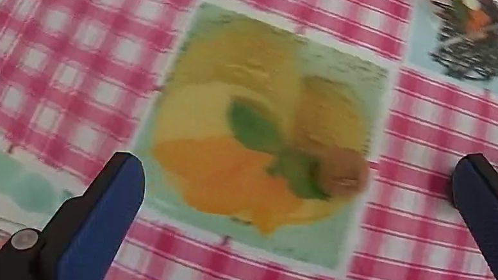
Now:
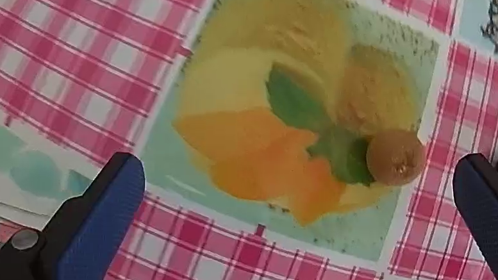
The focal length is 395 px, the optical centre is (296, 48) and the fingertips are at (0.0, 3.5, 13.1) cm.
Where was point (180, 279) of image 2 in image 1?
out of view
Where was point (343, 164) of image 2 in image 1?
[300, 182]
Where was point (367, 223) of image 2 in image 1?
[324, 234]
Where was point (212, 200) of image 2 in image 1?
[183, 214]
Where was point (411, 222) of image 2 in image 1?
[367, 233]
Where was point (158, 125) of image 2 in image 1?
[138, 150]
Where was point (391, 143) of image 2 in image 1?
[335, 162]
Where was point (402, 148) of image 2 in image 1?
[343, 167]
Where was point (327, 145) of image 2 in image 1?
[282, 165]
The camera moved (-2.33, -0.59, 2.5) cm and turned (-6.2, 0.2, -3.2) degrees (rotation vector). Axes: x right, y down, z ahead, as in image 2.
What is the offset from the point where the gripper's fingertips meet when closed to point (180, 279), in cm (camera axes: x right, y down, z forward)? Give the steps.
In image 1: out of view, so can't triangulate
Depth ≈ 13.8 cm
Right of the camera ≈ -4.8 cm
Down from the camera ≈ 9.6 cm
From the fingertips = (right, down, depth) − fingertips = (-4.8, 9.6, 13.8) − (0.0, 3.5, 13.1) = (-4.8, 6.1, 0.7) cm
Would the fingertips close on that exact spot? no
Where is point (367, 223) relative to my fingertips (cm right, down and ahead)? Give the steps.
In image 1: (324, 234)
Lens distortion: too large to triangulate
Depth ≈ 16.1 cm
Right of the camera ≈ 3.2 cm
Down from the camera ≈ 7.8 cm
From the fingertips = (right, down, depth) − fingertips = (3.2, 7.8, 16.1) − (0.0, 3.5, 13.1) = (3.2, 4.3, 3.0) cm
Would the fingertips close on that exact spot? no
